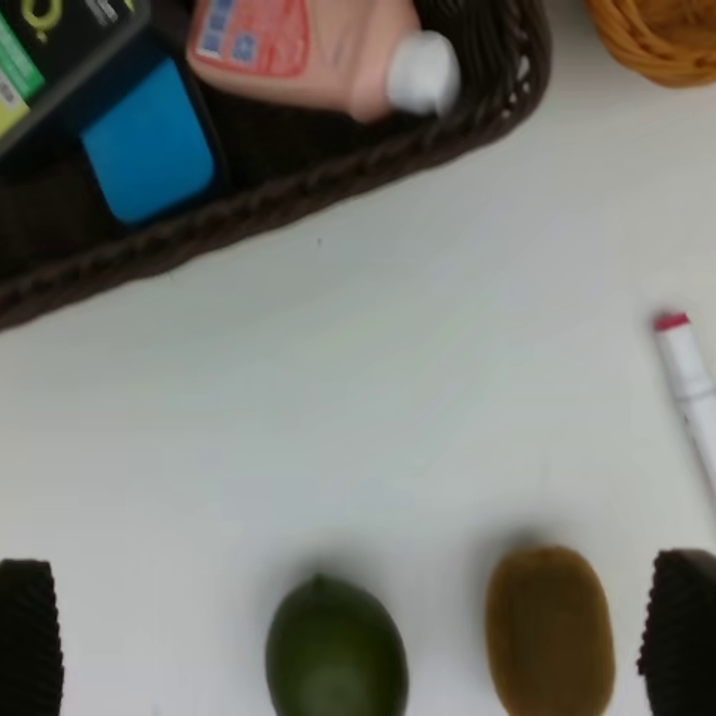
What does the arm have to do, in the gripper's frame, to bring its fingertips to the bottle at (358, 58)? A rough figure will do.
Right: 9 mm; up: 49 mm; forward: 220 mm
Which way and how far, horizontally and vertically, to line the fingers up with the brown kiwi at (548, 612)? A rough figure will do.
Right: 85 mm; down: 156 mm
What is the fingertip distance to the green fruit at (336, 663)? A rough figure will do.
~234 mm
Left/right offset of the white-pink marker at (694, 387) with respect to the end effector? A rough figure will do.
Right: 161 mm
